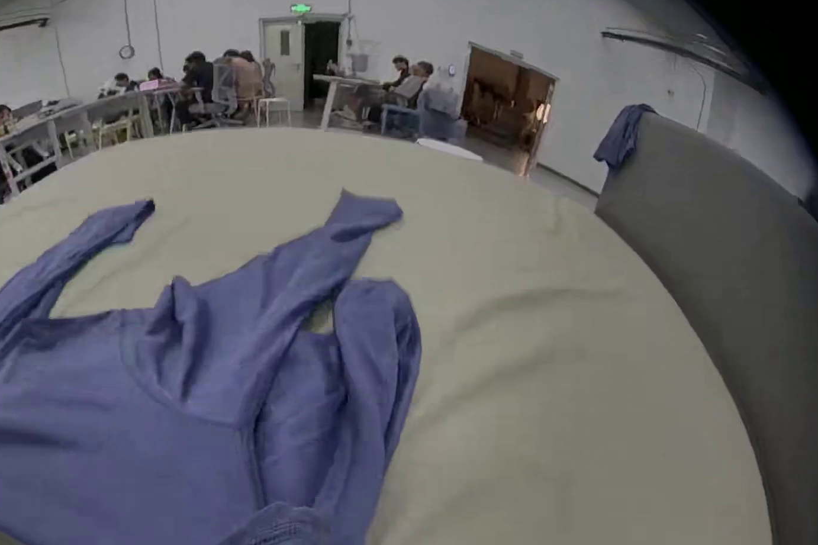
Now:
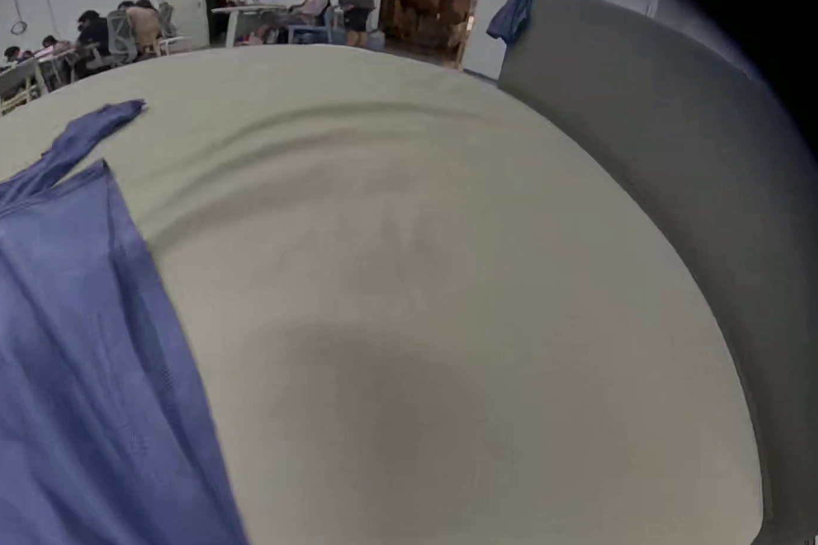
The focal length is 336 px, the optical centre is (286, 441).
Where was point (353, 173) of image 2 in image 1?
[569, 425]
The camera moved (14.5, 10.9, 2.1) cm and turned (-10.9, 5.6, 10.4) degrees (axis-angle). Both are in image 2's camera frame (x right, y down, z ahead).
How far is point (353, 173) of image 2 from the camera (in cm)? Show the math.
Match in image 1: (569, 425)
Lens distortion: too large to triangulate
Depth by eye ≈ 19.7 cm
